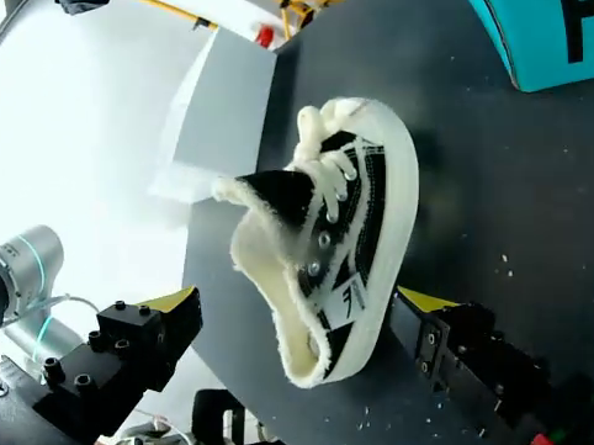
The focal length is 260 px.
point (344, 65) ↔ the shoe @ (333, 231) distance: 246 millimetres
point (344, 65) vs the shoe @ (333, 231) nearer camera: the shoe @ (333, 231)
point (277, 379) distance from viewpoint: 291 millimetres
